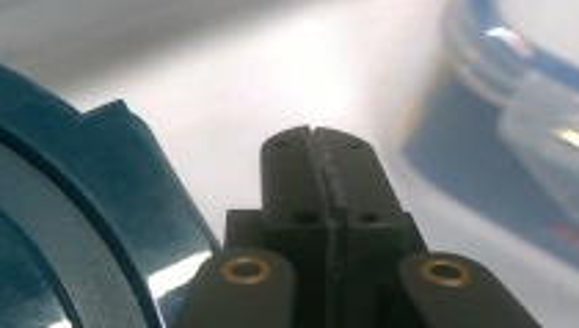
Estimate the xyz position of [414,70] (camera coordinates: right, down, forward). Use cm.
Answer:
(4.1, -3.1, 20.1)

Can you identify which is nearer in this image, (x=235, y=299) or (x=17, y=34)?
(x=235, y=299)

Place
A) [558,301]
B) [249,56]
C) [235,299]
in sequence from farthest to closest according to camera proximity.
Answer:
[249,56] > [558,301] > [235,299]

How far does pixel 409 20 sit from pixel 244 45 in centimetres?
5.9

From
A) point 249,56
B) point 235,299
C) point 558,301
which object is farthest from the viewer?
point 249,56

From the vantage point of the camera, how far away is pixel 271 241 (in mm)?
88

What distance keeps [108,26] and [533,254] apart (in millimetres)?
146

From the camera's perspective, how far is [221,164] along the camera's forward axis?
17.2 centimetres

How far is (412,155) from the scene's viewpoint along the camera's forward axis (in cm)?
18.5

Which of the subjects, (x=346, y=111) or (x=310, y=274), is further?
(x=346, y=111)

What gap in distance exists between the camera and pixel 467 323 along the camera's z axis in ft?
0.224

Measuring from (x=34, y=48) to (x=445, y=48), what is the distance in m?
0.132

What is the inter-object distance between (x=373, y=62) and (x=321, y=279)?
0.412 feet

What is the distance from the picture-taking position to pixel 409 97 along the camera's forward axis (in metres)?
0.195

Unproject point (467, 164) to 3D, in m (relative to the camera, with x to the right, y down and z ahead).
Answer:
(0.055, 0.000, 0.187)

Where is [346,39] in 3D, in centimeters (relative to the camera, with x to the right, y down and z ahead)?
(1.9, -4.1, 20.1)

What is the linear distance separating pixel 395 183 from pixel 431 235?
19 millimetres

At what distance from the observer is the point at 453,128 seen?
0.193m

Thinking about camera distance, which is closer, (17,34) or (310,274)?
(310,274)

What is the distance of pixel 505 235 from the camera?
0.582ft

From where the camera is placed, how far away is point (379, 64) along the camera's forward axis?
199 mm

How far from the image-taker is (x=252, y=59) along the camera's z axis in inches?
7.54
